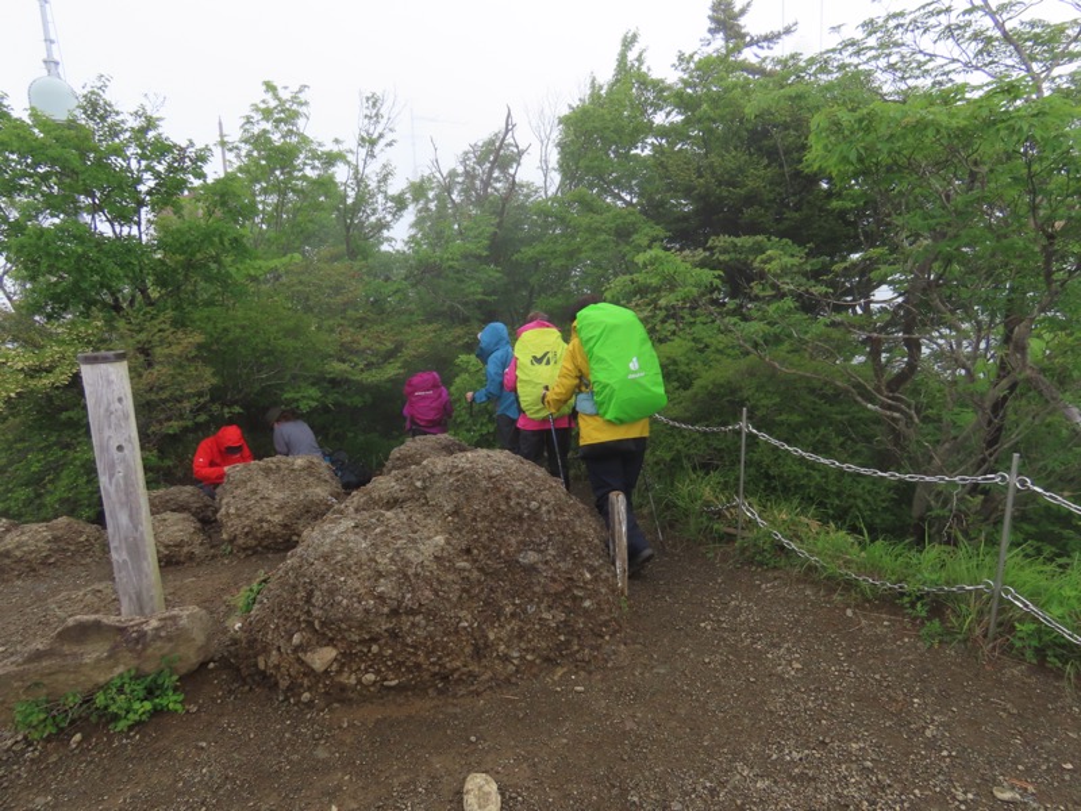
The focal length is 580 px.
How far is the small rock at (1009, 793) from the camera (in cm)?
215.6
